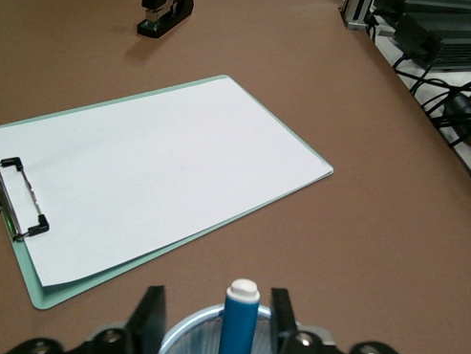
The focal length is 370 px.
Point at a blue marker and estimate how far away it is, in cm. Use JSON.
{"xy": [237, 338], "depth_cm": 15.6}
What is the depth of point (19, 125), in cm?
38.8
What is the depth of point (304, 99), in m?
0.52
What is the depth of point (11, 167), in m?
0.34
